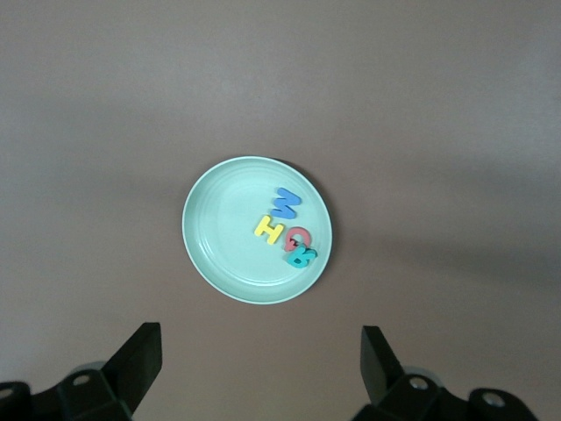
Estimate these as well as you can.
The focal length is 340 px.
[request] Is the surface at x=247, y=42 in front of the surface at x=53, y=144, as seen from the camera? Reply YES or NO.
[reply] YES
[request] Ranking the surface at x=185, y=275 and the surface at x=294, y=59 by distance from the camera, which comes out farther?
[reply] the surface at x=185, y=275
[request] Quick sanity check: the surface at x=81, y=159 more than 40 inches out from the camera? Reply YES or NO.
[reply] NO
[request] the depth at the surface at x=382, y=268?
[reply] 17.5 inches
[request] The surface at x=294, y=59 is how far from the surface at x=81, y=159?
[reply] 13.2 inches
